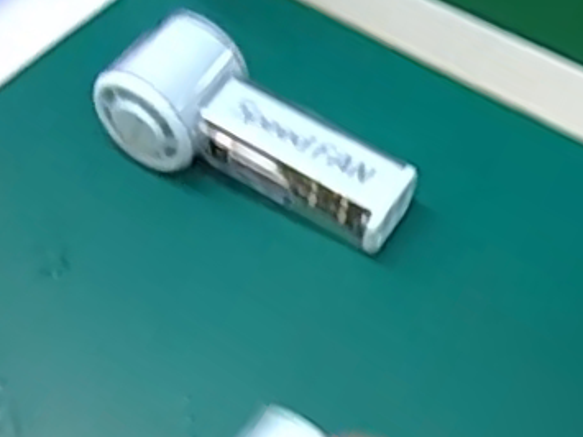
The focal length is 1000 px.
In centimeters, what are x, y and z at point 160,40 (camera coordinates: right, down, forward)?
(-6.4, -8.7, 48.0)

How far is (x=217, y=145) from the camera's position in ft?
1.558

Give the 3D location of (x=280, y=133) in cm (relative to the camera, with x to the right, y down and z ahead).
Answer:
(-0.6, -4.0, 46.6)

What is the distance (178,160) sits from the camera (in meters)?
0.481

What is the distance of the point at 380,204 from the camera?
0.453 metres

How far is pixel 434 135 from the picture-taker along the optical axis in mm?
520

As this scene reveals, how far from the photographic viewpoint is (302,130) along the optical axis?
465mm

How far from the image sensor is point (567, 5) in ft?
3.546

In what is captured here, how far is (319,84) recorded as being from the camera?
525 millimetres

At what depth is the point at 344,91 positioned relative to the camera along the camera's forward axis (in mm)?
524

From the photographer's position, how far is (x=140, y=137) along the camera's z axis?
1.575 feet
